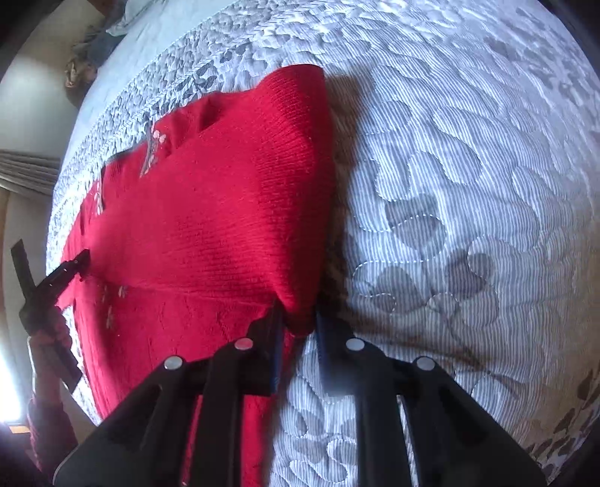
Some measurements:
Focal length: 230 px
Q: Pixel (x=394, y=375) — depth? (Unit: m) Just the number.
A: 0.063
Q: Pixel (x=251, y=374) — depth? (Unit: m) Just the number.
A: 0.068
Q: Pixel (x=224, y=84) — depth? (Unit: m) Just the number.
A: 0.166
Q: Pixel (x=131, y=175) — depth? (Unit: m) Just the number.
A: 0.207
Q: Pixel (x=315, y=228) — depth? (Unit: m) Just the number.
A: 0.101
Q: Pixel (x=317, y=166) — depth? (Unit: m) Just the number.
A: 0.098
